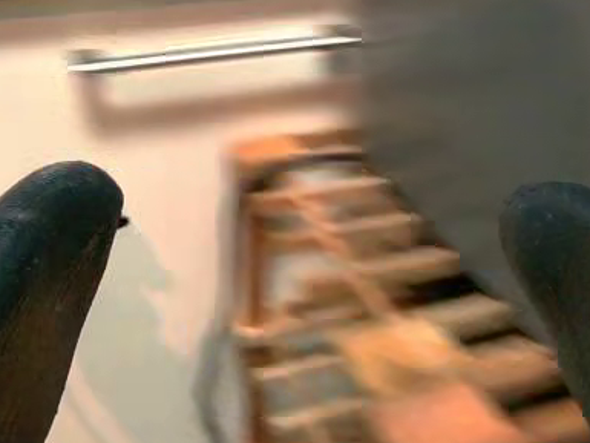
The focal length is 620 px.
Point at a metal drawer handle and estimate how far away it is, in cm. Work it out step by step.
Location: (344, 36)
Opposite edges: (67, 65), (358, 36)
Span in the image = √((358 − 67)² + (65 − 36)²) = 292 px
True span ≈ 21.2 cm
Depth = focal length × true span ÷ span in the image = 620 × 21.2 ÷ 292 = 45.0 cm
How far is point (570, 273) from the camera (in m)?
0.084
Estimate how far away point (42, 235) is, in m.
0.075
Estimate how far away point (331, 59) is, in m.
0.470
